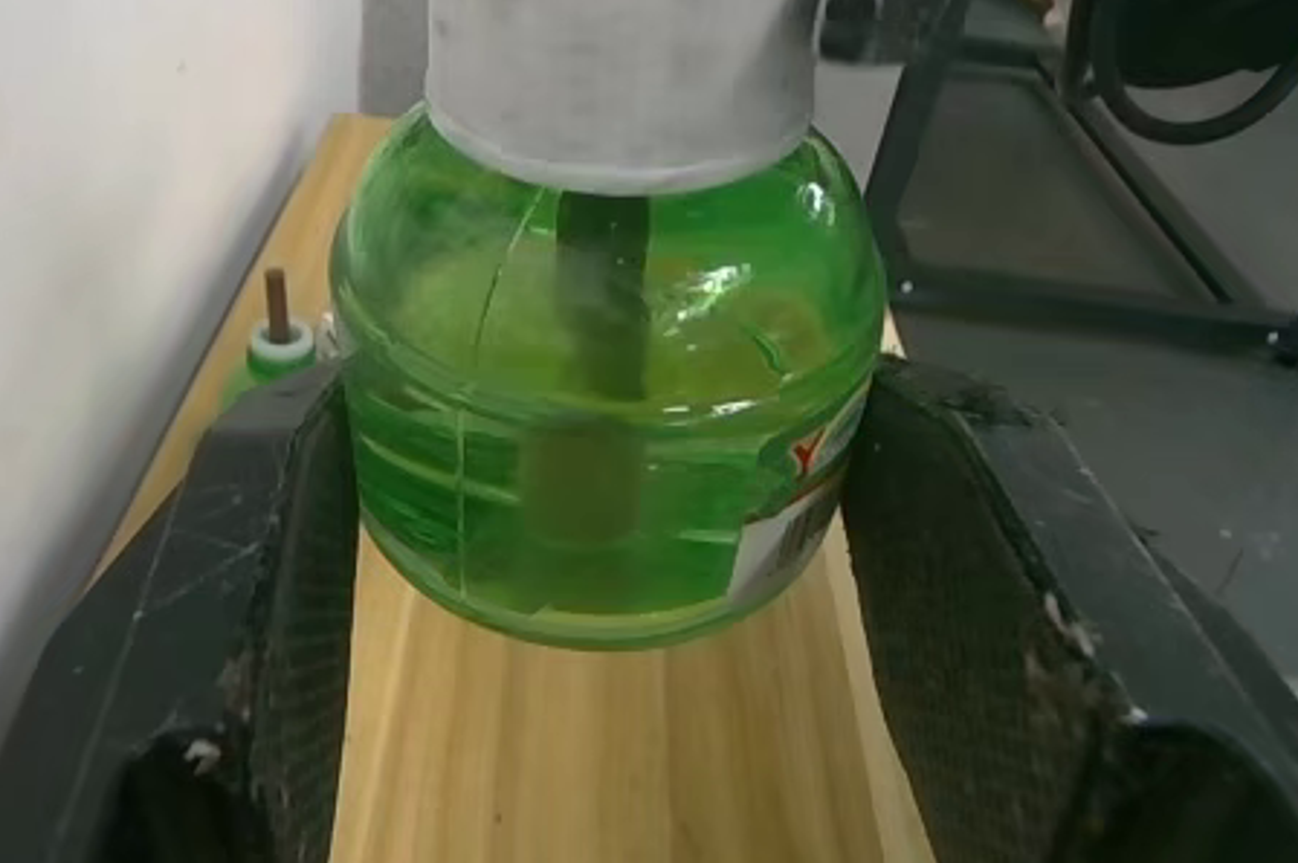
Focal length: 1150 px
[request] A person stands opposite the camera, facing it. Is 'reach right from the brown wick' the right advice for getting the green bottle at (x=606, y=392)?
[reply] no
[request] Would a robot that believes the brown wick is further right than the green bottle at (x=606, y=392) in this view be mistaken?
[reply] yes
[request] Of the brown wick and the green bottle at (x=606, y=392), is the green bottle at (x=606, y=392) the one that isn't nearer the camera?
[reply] no
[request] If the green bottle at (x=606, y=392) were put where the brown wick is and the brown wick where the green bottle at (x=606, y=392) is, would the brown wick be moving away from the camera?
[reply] no
